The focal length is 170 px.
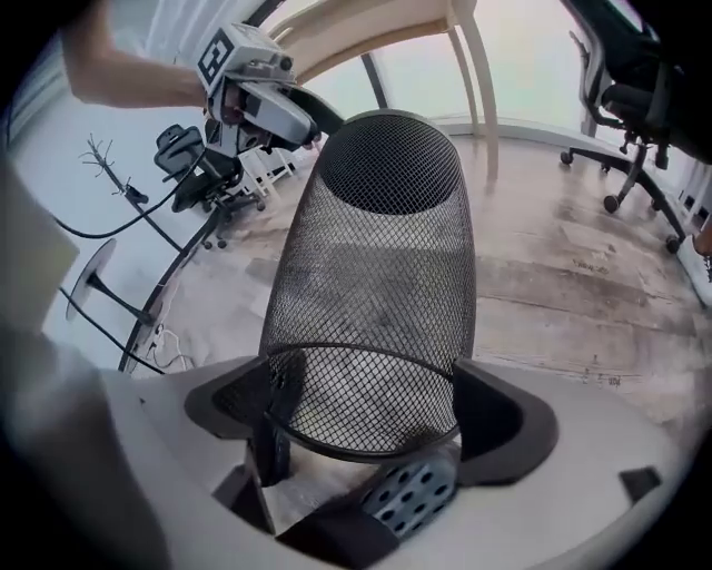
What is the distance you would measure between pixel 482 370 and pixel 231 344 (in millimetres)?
597

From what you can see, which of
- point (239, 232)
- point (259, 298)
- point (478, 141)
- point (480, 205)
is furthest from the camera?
point (239, 232)

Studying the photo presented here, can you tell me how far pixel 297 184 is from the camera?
1.112 m

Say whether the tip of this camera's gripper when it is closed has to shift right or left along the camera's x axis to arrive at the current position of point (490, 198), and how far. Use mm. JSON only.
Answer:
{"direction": "right", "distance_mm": 420}

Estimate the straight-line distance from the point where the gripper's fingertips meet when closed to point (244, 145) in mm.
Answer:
265

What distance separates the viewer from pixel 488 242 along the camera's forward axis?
33.9 cm

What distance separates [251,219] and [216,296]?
636mm

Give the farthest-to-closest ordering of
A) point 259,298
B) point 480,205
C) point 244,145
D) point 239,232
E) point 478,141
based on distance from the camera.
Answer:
point 239,232 → point 478,141 → point 259,298 → point 480,205 → point 244,145

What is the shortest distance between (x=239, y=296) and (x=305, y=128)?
616 millimetres

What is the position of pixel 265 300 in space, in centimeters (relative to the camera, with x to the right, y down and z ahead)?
(-28.8, 6.3, 49.0)

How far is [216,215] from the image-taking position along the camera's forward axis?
1.054 meters

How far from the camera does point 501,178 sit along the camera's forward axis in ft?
1.480

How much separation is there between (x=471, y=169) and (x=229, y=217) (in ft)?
5.141

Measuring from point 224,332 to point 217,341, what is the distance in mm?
42

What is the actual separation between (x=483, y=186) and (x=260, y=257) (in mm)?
890

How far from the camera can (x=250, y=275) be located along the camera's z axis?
0.605m

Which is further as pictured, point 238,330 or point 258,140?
point 238,330

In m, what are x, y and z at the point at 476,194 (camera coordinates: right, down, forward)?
(0.386, -0.277, 0.443)

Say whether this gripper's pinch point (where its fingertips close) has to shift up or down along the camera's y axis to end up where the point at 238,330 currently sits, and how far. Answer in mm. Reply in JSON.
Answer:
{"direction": "down", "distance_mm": 105}

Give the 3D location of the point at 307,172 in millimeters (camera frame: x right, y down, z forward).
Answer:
(-414, -905, 1245)

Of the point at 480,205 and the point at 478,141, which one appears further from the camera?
the point at 478,141

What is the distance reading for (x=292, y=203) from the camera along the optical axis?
0.898 metres

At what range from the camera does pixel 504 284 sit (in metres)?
0.276

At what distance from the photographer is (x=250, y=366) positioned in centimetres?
6.4

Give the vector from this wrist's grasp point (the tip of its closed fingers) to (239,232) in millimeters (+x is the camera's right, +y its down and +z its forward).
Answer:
(-781, -375, 873)

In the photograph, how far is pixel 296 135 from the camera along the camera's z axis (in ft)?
0.428
